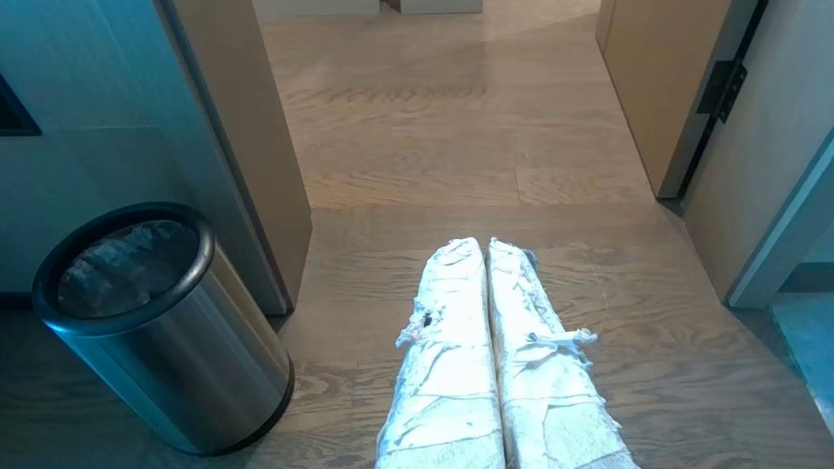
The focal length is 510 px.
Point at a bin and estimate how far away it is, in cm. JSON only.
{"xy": [187, 390], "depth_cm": 66.0}
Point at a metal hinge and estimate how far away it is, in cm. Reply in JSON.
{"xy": [729, 72], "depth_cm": 90.1}
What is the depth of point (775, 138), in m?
0.779
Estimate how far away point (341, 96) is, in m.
1.462
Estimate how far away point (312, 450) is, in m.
0.797
